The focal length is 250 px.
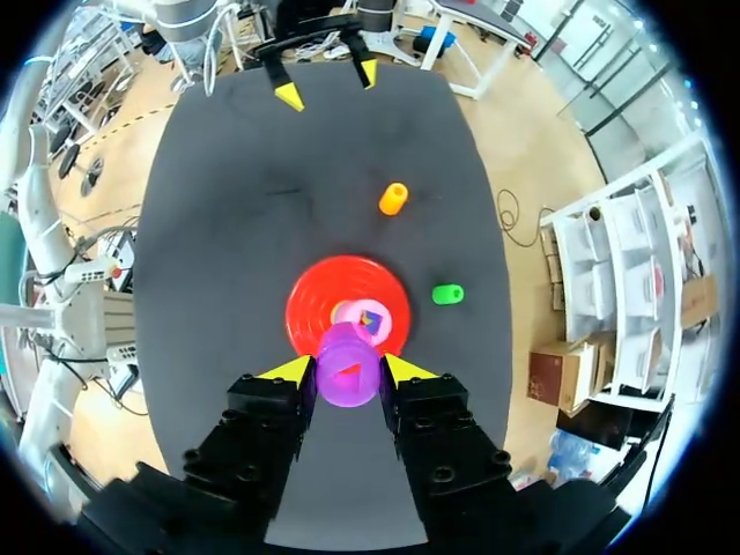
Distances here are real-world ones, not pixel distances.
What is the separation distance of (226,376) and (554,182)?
2.16m

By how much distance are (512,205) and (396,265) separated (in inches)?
52.05

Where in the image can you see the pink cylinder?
[370,319]

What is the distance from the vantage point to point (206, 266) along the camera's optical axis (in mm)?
330

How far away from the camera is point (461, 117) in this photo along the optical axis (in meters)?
0.42

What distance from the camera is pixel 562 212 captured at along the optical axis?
1.10 meters

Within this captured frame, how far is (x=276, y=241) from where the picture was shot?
34.6 cm

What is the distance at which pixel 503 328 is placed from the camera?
1.173 feet

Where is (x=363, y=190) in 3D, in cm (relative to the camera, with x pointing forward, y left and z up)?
(36.9, -1.1, 12.5)

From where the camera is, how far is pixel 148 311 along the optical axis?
308 millimetres

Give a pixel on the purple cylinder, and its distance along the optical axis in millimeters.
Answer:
(348, 365), 103 millimeters

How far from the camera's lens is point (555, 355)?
0.93m

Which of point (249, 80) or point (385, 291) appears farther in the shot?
point (249, 80)

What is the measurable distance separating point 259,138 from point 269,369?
0.39 metres

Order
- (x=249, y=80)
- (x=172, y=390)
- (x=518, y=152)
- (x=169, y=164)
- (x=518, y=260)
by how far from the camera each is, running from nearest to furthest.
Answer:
1. (x=172, y=390)
2. (x=169, y=164)
3. (x=249, y=80)
4. (x=518, y=260)
5. (x=518, y=152)

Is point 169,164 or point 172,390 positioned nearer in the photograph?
point 172,390

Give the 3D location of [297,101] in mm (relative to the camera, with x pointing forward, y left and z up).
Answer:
(217, 65, 187)

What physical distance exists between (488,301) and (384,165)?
0.931 feet

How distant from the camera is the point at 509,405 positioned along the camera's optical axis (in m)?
0.34
